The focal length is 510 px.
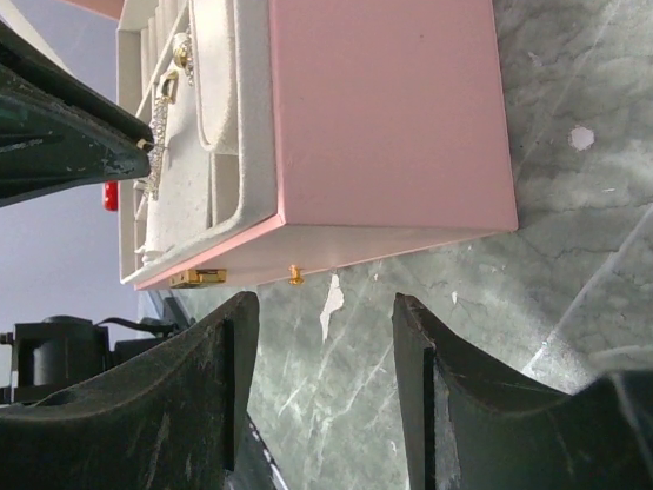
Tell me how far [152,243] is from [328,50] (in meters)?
0.15

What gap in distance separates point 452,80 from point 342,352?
0.14m

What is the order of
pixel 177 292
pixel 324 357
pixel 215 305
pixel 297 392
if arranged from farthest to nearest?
pixel 177 292
pixel 215 305
pixel 297 392
pixel 324 357

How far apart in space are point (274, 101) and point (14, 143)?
0.12 m

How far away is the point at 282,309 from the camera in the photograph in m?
0.31

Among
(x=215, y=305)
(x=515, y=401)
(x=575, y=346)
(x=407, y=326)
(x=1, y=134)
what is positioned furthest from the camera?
(x=215, y=305)

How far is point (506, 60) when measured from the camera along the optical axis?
6.23 inches

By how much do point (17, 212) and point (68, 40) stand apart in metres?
0.22

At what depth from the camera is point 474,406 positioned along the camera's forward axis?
0.206ft

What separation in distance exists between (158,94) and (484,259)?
0.595 ft

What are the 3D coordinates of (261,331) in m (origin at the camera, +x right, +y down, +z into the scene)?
(-0.043, 0.058, 0.344)

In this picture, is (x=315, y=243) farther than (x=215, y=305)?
No

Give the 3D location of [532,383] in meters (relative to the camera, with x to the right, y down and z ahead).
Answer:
(0.033, 0.022, 0.080)

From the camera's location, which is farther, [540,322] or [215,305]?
[215,305]

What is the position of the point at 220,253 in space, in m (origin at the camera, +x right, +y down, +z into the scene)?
(-0.032, 0.003, 0.155)

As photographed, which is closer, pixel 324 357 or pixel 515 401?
pixel 515 401

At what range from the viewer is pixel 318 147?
0.12 metres

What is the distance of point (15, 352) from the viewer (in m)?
0.41

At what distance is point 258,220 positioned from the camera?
12.3 cm

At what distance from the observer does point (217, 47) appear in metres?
0.14

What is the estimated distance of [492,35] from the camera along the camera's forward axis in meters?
0.16

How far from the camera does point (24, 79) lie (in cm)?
18.9

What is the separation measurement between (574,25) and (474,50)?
1.13 inches
